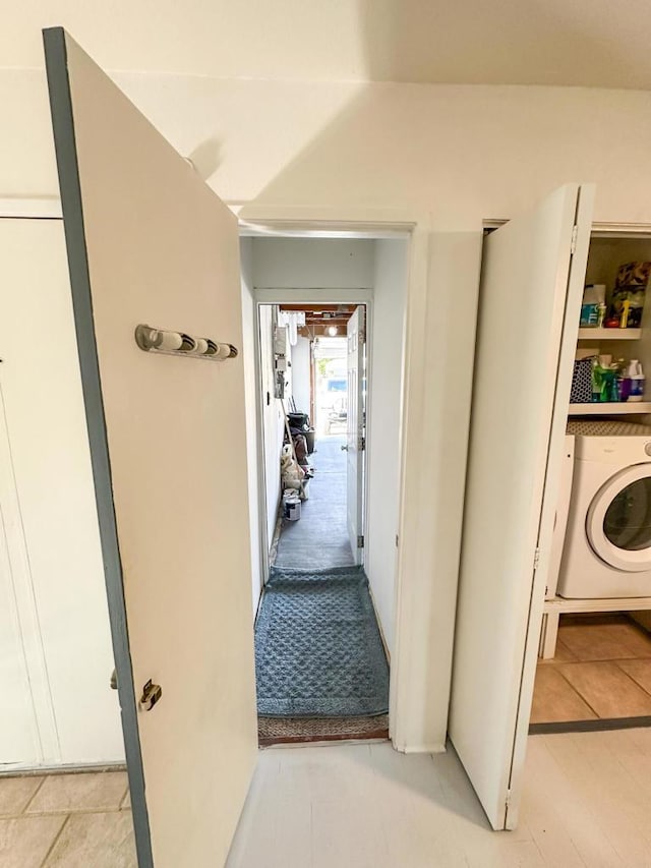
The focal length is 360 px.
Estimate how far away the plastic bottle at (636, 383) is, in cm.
198.4
